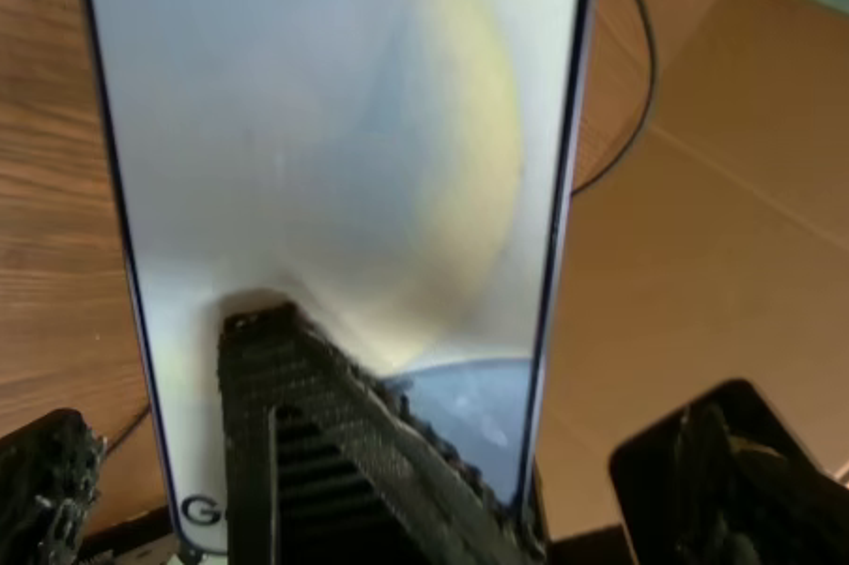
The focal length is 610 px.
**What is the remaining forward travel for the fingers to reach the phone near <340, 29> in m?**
The phone near <340, 29> is 0.02 m ahead.

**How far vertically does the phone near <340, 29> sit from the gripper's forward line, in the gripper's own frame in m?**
Looks like 0.06 m up.

